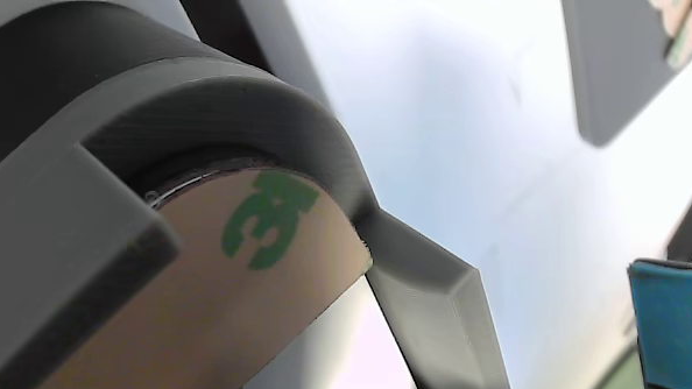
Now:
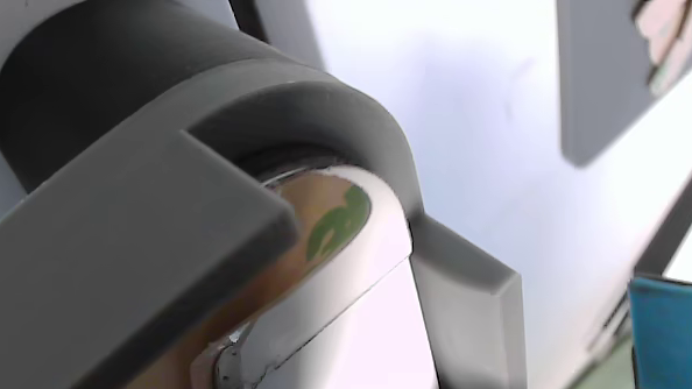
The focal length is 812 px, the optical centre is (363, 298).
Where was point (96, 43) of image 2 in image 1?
[24, 57]
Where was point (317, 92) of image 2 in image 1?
[228, 89]
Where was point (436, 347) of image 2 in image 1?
[405, 350]
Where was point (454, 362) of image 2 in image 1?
[427, 365]
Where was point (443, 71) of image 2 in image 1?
[439, 55]
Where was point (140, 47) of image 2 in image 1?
[62, 57]
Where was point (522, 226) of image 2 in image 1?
[541, 211]
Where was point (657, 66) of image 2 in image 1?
[673, 39]
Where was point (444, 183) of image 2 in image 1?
[451, 171]
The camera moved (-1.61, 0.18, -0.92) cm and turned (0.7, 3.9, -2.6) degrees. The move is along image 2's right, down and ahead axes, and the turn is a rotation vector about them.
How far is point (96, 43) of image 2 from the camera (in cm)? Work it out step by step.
Match in image 1: (24, 57)
Lens distortion: too large to triangulate
Depth ~ 11.5 cm
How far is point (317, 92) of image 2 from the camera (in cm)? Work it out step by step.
Match in image 1: (228, 89)
Lens distortion: too large to triangulate
Depth ~ 10.4 cm
